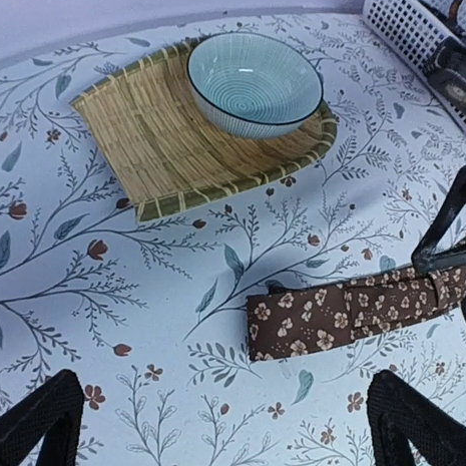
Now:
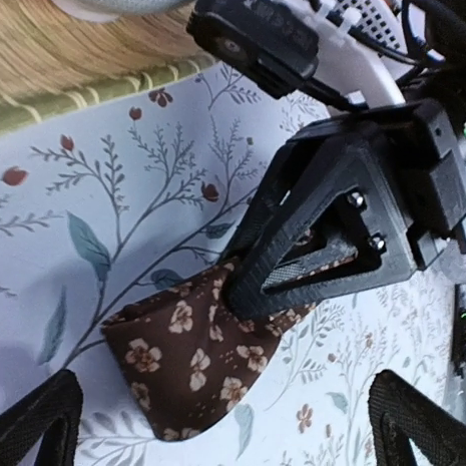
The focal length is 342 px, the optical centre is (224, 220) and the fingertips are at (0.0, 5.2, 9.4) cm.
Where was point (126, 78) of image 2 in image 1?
[252, 179]
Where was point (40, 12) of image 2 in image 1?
[212, 133]
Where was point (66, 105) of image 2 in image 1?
[222, 194]
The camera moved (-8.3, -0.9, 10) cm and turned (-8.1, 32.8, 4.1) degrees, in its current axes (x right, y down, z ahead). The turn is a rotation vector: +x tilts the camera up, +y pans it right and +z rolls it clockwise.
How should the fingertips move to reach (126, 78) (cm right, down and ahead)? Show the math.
Same point in image 1: (252, 179)
Lens distortion: too large to triangulate
Estimated depth ≈ 11.5 cm
Right of the camera ≈ -3.6 cm
Down from the camera ≈ -5.2 cm
From the fingertips = (right, down, depth) - fingertips = (-3.6, -5.2, 11.5) - (0.0, 5.2, 9.4) = (-3.6, -10.4, 2.1) cm
Between the fingers? no
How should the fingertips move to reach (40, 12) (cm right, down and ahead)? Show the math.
Same point in image 1: (212, 133)
Lens distortion: too large to triangulate
Estimated depth ≈ 12.5 cm
Right of the camera ≈ -8.7 cm
Down from the camera ≈ -9.9 cm
From the fingertips = (right, down, depth) - fingertips = (-8.7, -9.9, 12.5) - (0.0, 5.2, 9.4) = (-8.7, -15.1, 3.1) cm
Between the fingers? no
